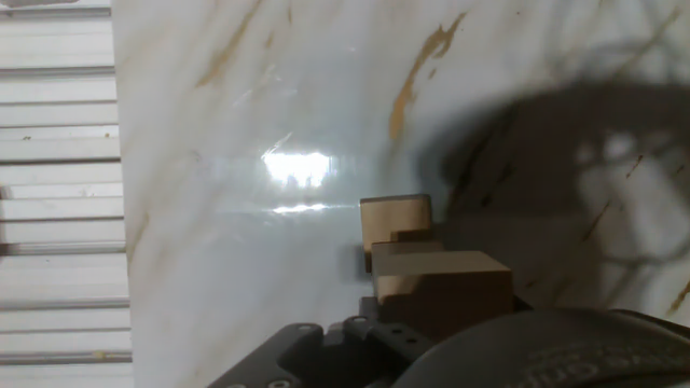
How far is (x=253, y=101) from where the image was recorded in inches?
15.06

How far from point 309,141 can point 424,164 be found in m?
0.092

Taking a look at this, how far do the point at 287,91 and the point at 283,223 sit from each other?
0.105 m

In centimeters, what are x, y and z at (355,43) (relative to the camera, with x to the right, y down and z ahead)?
(0.3, -11.9, 38.0)

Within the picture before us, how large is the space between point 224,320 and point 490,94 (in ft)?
0.909

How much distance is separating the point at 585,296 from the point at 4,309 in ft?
1.533

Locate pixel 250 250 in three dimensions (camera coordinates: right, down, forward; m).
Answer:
(-0.081, 0.044, 0.390)

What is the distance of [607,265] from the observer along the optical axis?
1.281ft

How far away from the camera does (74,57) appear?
0.381m

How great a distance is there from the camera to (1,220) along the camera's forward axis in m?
0.390

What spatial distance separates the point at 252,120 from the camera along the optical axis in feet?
1.258

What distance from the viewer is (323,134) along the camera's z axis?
0.385 m

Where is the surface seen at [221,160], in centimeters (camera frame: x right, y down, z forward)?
(-10.3, -2.8, 38.6)

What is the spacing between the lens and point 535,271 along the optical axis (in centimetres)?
39.1

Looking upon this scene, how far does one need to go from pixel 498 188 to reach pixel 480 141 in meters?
0.040

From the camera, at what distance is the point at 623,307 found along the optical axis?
15.44 inches

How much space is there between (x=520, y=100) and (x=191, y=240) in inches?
11.12

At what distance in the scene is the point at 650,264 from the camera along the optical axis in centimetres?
39.0
